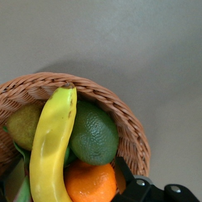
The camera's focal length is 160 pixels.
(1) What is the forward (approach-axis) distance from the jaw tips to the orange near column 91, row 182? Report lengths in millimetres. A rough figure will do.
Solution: Around 35 mm
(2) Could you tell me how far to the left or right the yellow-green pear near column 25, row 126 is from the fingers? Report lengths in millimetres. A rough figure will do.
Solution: 56 mm to the left
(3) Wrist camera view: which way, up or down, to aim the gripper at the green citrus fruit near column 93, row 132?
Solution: Up
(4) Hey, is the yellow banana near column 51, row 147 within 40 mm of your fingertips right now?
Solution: Yep
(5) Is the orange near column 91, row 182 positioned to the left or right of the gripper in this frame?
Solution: Right
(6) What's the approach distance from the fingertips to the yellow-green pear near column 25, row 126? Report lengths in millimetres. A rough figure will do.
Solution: Around 38 mm
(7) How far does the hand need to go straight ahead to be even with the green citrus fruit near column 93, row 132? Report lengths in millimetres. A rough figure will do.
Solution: Around 27 mm
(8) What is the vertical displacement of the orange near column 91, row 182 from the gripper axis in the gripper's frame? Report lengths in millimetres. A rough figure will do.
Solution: 47 mm down
